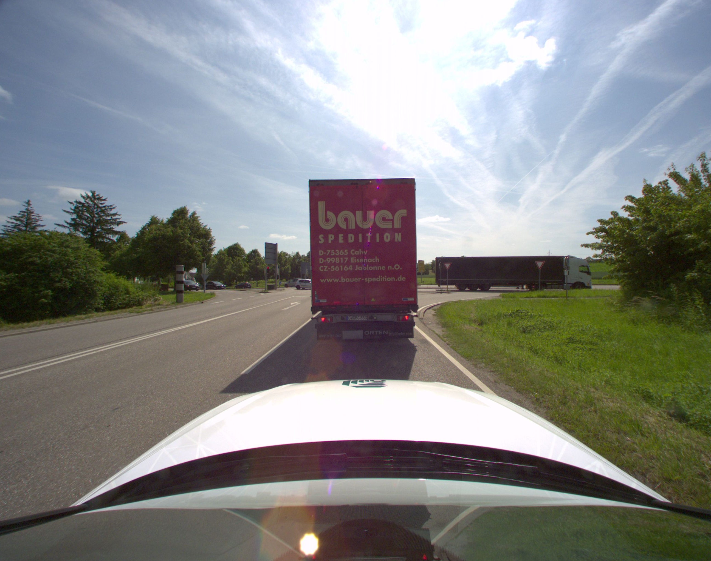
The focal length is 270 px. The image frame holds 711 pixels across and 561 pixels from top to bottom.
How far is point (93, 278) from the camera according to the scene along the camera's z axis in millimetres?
14375

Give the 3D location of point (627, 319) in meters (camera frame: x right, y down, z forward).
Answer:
(8.79, 1.31, 8.77)

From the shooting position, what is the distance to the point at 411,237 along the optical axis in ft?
20.4

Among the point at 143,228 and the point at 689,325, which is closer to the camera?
the point at 689,325

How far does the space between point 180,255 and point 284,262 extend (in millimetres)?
48907

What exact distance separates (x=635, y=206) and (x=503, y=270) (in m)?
21.4

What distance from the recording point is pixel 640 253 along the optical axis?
9.84m

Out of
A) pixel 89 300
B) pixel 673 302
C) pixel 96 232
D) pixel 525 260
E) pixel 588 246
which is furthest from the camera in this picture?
pixel 96 232

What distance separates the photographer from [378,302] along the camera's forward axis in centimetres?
641

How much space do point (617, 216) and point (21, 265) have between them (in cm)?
2616

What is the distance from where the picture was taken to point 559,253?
29314mm

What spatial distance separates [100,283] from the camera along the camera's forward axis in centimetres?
1505

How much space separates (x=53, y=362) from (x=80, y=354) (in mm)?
612

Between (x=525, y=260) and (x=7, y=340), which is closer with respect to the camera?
(x=7, y=340)

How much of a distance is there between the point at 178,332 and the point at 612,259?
16314 millimetres

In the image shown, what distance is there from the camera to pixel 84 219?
152 feet

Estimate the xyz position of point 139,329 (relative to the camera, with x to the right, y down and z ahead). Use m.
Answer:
(-6.96, 1.58, 8.38)

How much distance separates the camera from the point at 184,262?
28482 mm

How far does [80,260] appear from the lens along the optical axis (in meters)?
14.6

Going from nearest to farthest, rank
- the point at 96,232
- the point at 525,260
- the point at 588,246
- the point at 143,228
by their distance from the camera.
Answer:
the point at 588,246
the point at 525,260
the point at 143,228
the point at 96,232

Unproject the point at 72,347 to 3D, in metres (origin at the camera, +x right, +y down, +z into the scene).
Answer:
(-6.78, 1.59, 6.27)

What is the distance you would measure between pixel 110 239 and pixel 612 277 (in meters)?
71.1

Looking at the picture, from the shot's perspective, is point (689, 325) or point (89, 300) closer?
point (689, 325)
